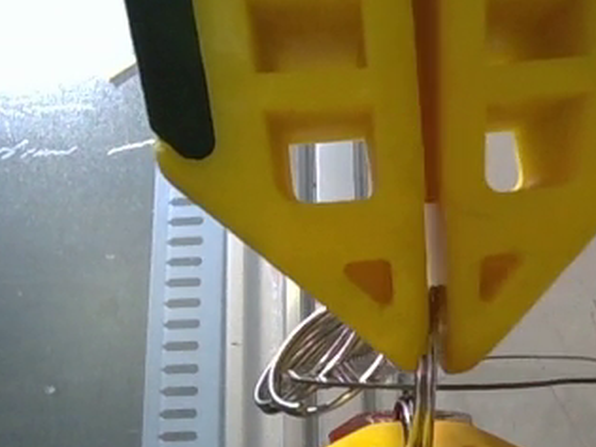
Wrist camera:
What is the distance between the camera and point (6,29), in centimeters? 45.9
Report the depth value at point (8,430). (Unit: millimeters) 402
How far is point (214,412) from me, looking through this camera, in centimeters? 38.5
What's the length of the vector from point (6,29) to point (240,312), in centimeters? 22.4
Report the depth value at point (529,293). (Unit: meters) 0.078
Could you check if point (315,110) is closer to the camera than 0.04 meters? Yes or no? No.
